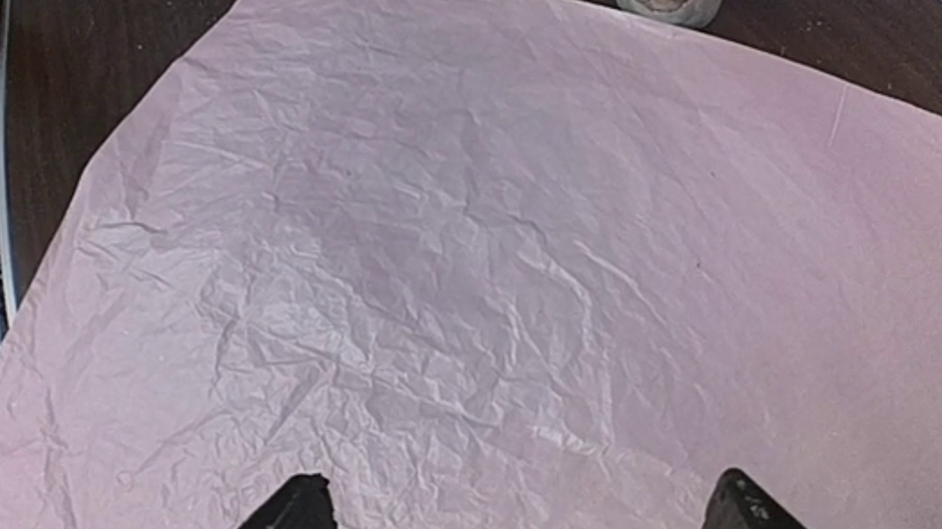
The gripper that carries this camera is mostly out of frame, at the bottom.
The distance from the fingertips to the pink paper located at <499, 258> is 8.3 inches.
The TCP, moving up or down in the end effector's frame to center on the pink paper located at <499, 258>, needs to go 2.7 inches down.
